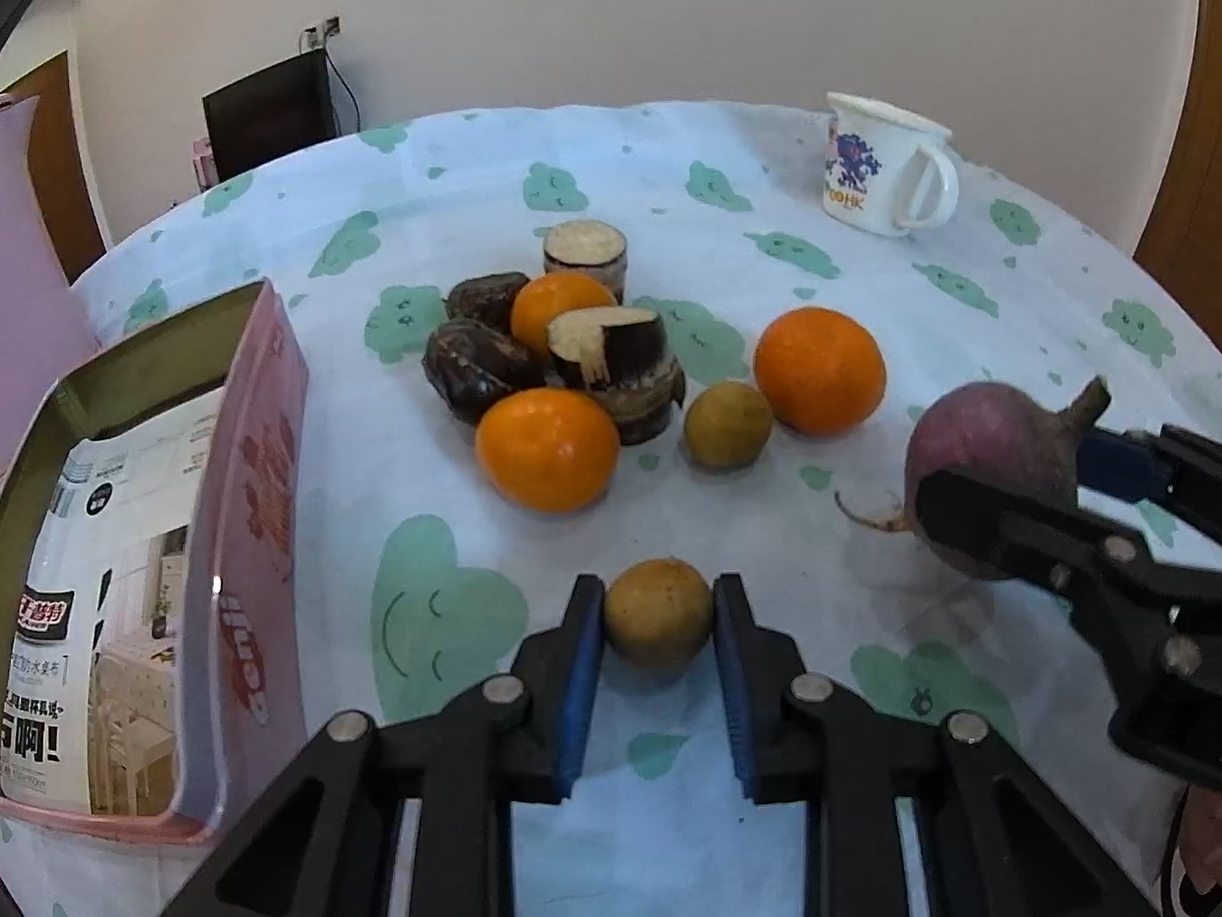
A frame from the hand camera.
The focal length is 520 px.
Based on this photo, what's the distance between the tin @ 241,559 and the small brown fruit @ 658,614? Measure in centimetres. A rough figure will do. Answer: 10
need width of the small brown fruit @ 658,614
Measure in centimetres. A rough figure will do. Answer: 2
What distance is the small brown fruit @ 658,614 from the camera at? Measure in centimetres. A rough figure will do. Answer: 10
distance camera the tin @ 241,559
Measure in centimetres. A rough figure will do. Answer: 10
